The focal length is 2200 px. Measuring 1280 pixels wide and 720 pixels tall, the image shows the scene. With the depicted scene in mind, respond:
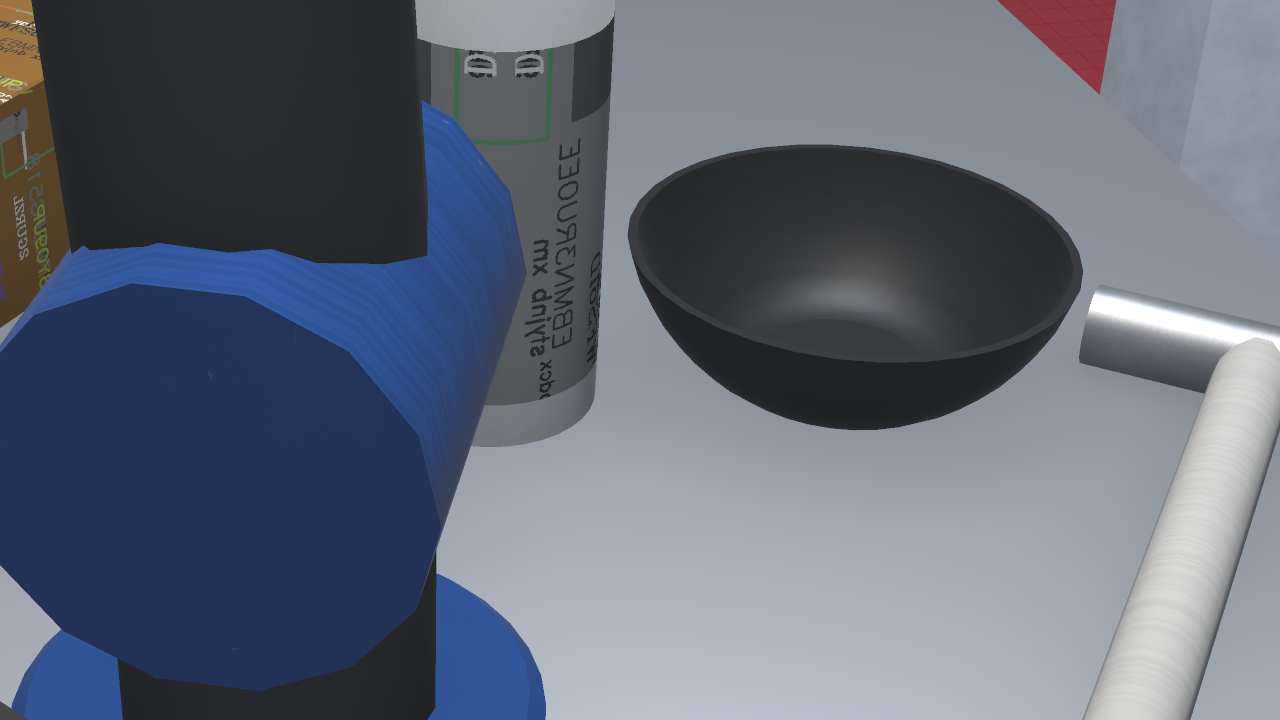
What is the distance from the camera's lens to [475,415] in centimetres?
45.1

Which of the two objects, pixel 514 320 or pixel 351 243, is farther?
pixel 514 320

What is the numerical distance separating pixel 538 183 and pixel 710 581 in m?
0.123

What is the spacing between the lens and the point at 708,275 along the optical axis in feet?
2.395

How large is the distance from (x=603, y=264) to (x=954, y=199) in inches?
4.88

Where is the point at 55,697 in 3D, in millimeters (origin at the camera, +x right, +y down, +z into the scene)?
(-135, 78, 507)

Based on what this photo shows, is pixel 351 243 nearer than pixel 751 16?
Yes

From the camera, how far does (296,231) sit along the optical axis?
414 millimetres

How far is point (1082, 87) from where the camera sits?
0.923 metres

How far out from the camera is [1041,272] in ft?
2.321

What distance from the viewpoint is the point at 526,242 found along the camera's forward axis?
633 millimetres

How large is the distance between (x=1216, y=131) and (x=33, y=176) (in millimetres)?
1872

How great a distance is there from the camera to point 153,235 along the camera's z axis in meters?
0.413

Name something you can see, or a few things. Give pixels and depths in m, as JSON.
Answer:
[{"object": "bowl", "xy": [851, 280], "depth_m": 0.748}]

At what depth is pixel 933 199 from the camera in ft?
2.441

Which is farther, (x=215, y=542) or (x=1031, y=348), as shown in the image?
(x=1031, y=348)

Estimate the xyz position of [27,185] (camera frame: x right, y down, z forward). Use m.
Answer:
(-0.196, -0.056, 0.704)

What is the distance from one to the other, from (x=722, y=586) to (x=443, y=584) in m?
0.096
